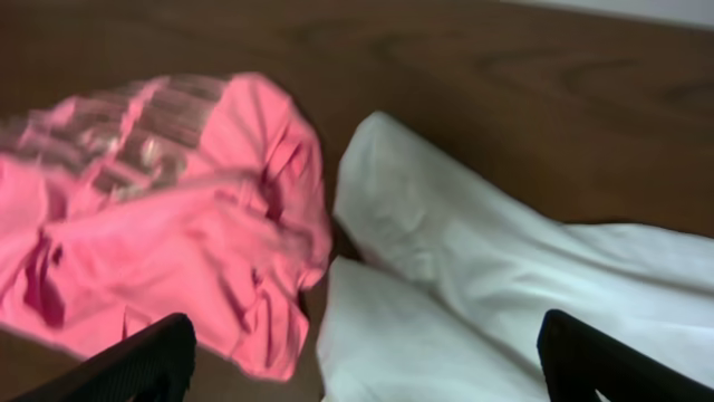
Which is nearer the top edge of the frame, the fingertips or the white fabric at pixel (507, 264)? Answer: the white fabric at pixel (507, 264)
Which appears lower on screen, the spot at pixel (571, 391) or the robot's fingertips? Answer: the spot at pixel (571, 391)
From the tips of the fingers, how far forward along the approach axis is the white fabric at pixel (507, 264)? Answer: 171 mm
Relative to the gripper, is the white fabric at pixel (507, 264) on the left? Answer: no
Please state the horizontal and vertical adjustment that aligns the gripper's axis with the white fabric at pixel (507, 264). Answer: 120 mm to the right; 102 mm down
